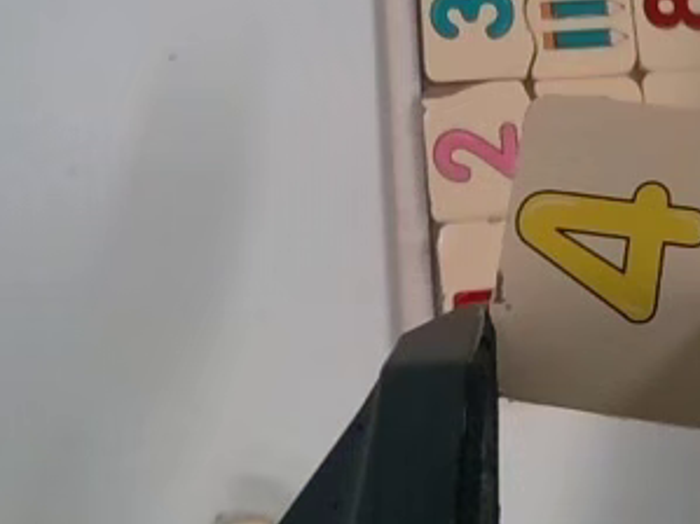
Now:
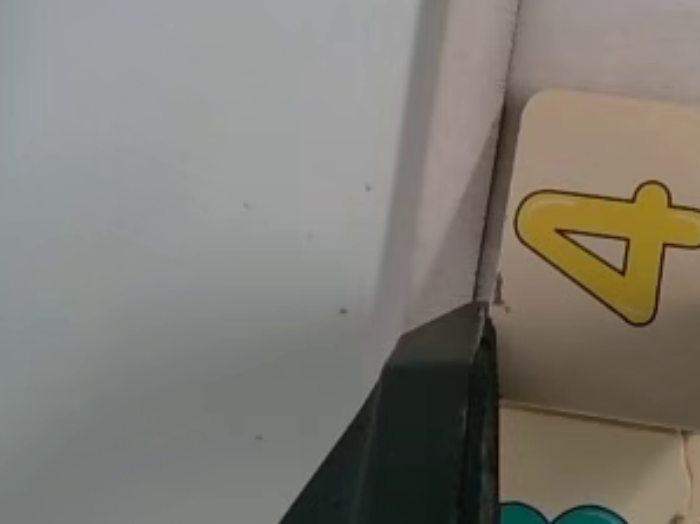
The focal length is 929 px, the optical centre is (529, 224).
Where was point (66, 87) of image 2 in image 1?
out of view
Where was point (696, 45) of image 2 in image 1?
out of view
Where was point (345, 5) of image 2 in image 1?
out of view
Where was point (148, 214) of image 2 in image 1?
out of view
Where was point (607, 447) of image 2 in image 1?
out of view
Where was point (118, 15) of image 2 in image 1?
out of view
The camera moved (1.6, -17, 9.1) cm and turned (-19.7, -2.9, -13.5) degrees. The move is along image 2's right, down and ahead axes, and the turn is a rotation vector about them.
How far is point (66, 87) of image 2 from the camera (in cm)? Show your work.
Same point in image 1: out of view, so can't triangulate
Depth by eye ~ 10.8 cm
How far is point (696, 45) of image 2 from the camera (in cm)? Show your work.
Same point in image 1: out of view, so can't triangulate
Depth by eye ~ 10.6 cm
